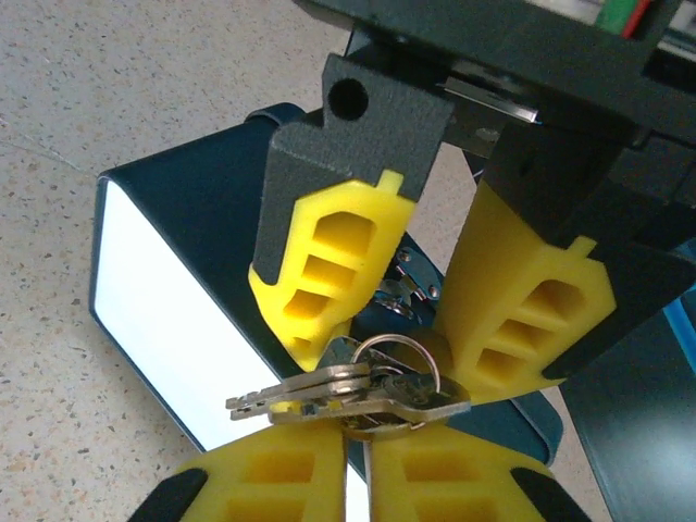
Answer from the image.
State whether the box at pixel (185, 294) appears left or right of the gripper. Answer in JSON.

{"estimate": "left"}

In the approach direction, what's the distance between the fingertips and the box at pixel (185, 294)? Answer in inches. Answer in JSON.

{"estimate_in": 1.8}

